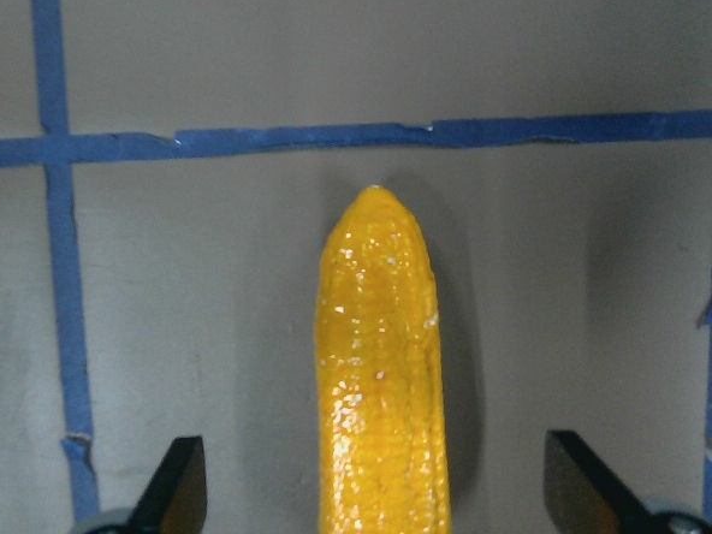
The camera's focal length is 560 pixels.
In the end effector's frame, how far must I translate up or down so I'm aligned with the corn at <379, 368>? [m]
up by 0.02

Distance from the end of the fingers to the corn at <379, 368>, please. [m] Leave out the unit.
0.02

